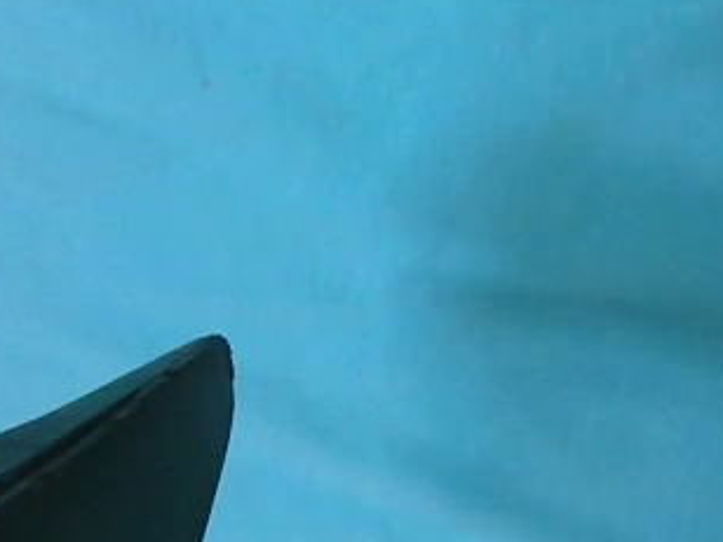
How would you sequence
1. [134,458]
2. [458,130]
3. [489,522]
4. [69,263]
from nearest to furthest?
[134,458] → [458,130] → [489,522] → [69,263]

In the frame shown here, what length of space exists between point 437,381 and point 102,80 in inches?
3.86

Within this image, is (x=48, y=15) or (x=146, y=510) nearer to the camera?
(x=146, y=510)

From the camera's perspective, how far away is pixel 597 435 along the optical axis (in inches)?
7.46

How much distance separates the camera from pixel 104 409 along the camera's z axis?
11.5cm

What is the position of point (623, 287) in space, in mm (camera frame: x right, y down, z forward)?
(52, 3, 177)

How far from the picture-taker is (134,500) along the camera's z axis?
117 millimetres

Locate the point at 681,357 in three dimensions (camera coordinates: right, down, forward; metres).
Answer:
(0.064, 0.017, 0.177)

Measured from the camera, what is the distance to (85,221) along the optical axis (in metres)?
0.225

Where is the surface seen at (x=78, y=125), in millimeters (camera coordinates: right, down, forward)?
(-62, -33, 217)

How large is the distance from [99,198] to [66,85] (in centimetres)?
2.6

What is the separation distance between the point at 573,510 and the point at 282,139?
10.1 cm

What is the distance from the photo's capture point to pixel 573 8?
6.49 inches

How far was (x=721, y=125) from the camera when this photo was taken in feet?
0.526

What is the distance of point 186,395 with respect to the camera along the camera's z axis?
134mm

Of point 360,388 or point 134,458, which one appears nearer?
point 134,458

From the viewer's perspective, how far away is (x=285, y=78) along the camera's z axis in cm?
19.3

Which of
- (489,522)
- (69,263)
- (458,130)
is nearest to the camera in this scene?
(458,130)

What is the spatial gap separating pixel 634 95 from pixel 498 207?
0.116 feet

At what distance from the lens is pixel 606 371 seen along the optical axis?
0.184m

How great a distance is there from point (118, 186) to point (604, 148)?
4.35 inches

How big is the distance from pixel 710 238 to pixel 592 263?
0.077 feet

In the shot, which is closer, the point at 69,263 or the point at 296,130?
the point at 296,130
